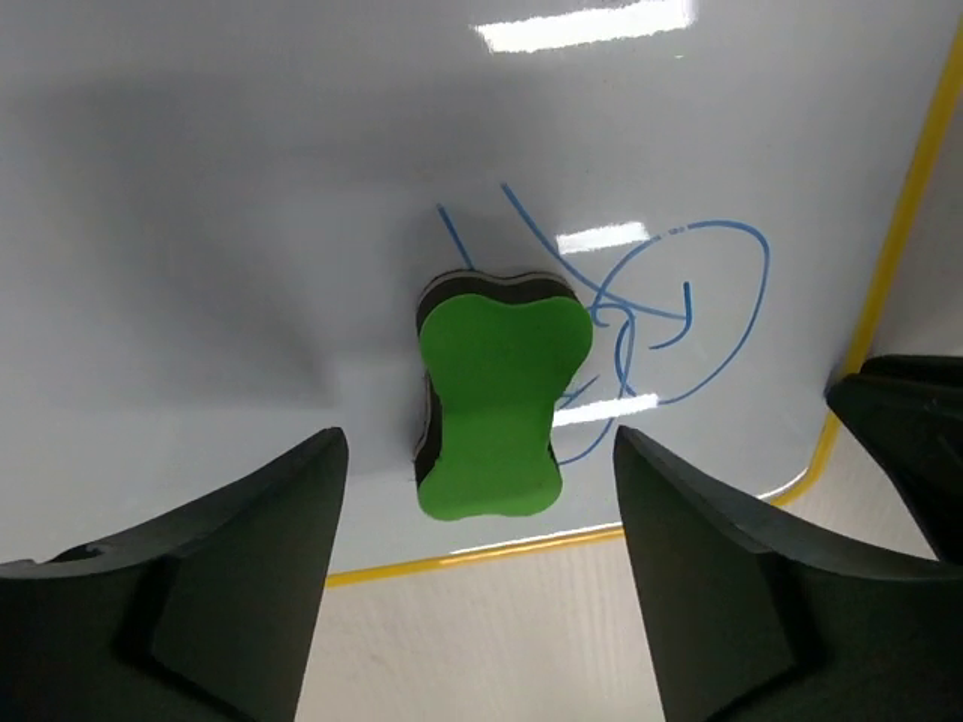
Are the gripper fingertips closer than 0.05 meters to the green eraser @ <506, 342>? Yes or no?
Yes.
How far would my fingertips travel in a straight line to get to the whiteboard @ <243, 184>?
The fingertips are 0.080 meters from the whiteboard @ <243, 184>.
